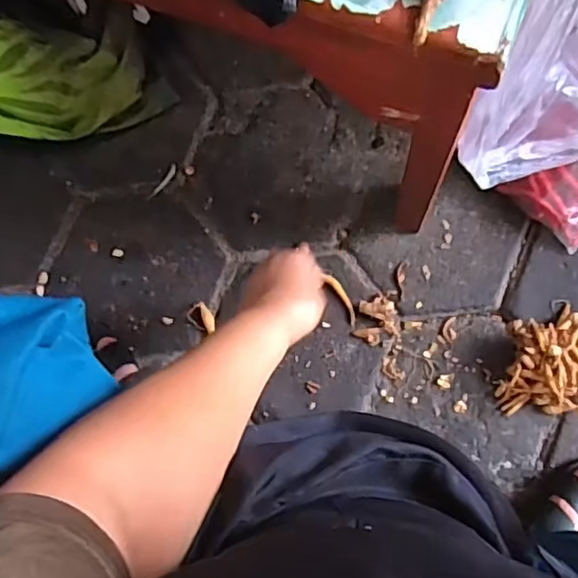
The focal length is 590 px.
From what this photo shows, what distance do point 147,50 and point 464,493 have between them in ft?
1.97

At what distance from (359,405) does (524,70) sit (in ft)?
1.21

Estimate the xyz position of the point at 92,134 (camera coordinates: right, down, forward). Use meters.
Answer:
(-0.219, -0.168, 0.739)

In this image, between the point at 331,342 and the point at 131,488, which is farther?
the point at 331,342

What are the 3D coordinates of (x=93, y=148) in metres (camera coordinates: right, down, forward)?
(-0.222, -0.155, 0.751)

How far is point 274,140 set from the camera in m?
0.74

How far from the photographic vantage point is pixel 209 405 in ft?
1.19

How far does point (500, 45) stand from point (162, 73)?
470mm

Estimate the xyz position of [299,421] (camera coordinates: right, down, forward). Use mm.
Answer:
(10, 121, 520)

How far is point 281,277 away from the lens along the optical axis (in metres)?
0.49

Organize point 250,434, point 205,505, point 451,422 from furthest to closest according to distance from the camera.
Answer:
point 451,422, point 250,434, point 205,505

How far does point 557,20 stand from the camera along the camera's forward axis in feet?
1.50

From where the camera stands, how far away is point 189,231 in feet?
2.38

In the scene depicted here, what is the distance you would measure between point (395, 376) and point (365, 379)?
0.04m

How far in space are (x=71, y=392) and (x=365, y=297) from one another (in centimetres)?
40.6

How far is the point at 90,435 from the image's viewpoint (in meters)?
0.31

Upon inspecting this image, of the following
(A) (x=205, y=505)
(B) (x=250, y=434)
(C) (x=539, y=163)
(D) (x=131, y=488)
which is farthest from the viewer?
(C) (x=539, y=163)

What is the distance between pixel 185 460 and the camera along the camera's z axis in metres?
0.33

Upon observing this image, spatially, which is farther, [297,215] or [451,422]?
[297,215]

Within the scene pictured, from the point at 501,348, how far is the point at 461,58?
38.4 centimetres

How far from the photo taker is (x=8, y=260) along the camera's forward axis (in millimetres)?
748

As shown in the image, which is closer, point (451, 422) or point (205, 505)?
point (205, 505)

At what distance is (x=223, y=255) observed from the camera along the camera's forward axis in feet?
2.35
